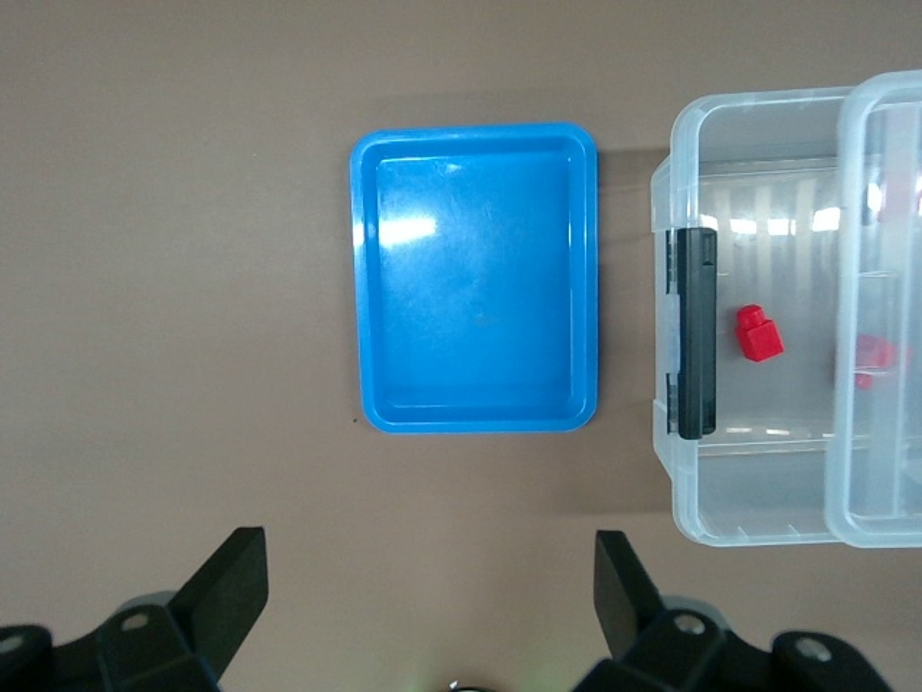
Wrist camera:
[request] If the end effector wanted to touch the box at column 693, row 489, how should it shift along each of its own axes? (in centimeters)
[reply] Right by 21.1 cm, down by 8.7 cm, forward by 32.0 cm.
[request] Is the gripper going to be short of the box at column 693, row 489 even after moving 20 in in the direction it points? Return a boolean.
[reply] False
